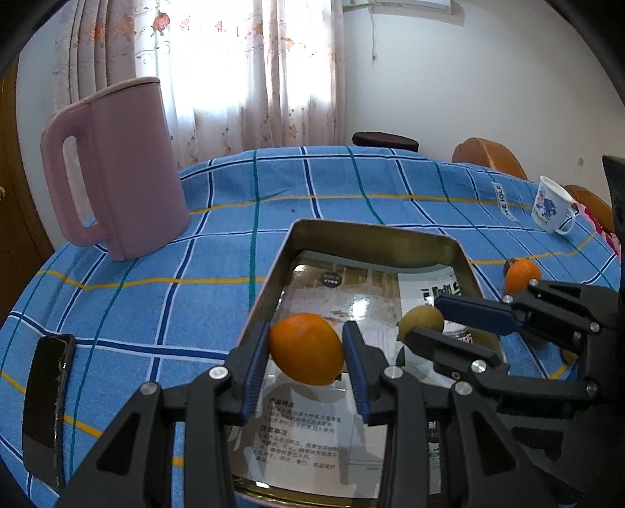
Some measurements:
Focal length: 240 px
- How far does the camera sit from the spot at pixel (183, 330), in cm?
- 16.3 cm
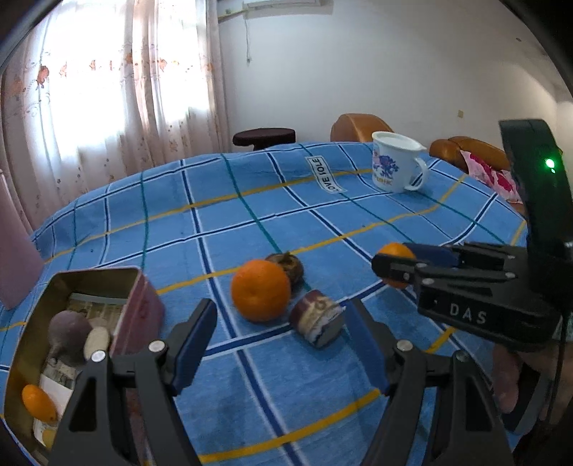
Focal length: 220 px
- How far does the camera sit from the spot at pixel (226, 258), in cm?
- 22.7 cm
